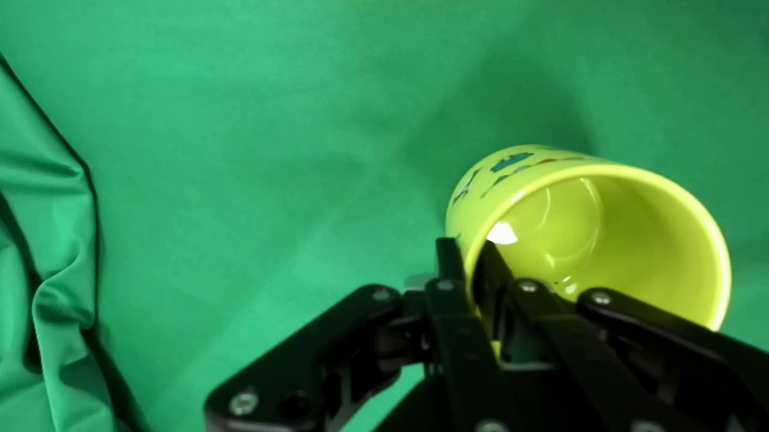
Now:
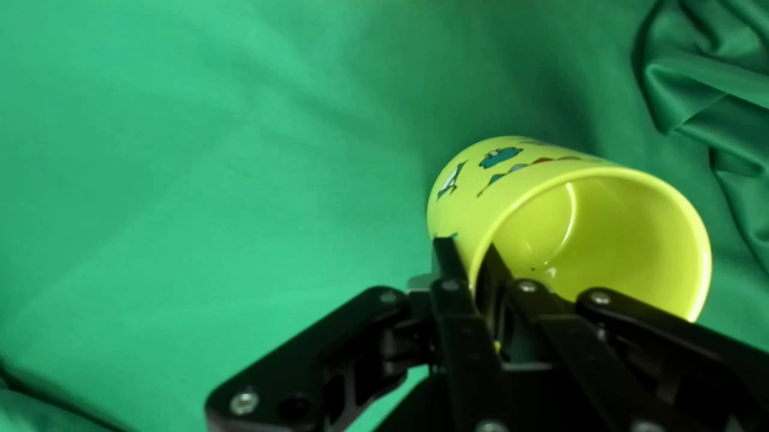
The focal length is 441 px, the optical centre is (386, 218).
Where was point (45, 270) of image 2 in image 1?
[194, 341]
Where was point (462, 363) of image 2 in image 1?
on the gripper
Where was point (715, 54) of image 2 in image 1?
out of view
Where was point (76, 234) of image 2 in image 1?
[221, 303]
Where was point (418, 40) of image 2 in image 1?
[543, 62]
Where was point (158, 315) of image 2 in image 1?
hidden
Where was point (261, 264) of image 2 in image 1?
hidden
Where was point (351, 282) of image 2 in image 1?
hidden
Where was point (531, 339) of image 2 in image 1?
on the gripper
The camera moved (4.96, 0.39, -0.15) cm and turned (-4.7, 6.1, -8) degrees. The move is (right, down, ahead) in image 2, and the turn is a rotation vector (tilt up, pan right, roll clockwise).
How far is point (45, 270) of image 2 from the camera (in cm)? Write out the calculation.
In image 1: (194, 341)
Lens distortion: small
With the camera's turn undone = (194, 341) rotated by (4.7, -6.1, 8) degrees = (126, 277)
Shift in x = 126 - 45 = 81 px
Pixels from centre = 126 - 386 = -260 px
Depth = (focal length · move right - pixels from centre · move ahead) / shift = (441 · 4.96 - (-260) · (-0.15)) / 81 = (2187.36 - 39) / 81 = 2148.36 / 81 = 26.5 cm
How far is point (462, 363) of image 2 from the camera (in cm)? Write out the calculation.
In image 1: it moves with the camera, so can't triangulate
Depth by eye ≈ 8.8 cm
